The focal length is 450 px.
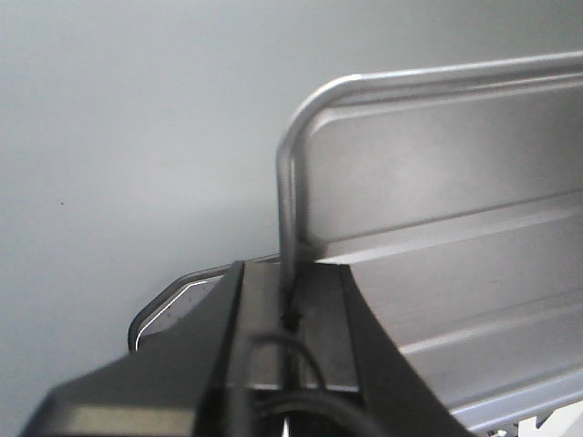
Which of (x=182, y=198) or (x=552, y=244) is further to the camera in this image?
(x=182, y=198)

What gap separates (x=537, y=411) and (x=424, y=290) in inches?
4.31

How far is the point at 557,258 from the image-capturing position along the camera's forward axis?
19.1 centimetres

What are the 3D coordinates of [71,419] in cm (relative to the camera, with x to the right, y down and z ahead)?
(-2.9, 3.0, 6.2)

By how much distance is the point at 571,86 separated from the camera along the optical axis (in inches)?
6.26

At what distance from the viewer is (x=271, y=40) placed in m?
0.964

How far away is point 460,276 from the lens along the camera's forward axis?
0.166m

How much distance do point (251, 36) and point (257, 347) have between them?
93.5cm

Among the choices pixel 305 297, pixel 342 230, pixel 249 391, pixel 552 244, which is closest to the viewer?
pixel 249 391

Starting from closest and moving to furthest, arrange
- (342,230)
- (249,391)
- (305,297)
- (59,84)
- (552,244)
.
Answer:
1. (249,391)
2. (305,297)
3. (342,230)
4. (552,244)
5. (59,84)

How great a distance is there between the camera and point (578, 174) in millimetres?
167

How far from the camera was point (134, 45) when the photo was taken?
92.4cm

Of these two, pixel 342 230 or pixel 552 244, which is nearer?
pixel 342 230

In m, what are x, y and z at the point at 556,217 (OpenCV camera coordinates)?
(0.109, 0.007, 0.179)

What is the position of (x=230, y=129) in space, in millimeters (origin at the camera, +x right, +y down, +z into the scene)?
(-111, -148, 966)

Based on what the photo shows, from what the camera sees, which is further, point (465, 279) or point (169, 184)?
point (169, 184)

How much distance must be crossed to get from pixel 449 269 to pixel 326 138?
0.071 m

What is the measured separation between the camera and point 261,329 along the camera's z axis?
0.335ft

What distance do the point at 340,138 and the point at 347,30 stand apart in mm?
919

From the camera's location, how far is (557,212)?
17.9 cm

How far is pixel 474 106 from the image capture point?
0.143m

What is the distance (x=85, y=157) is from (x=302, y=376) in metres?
0.945

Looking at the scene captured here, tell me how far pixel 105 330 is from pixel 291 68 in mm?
685
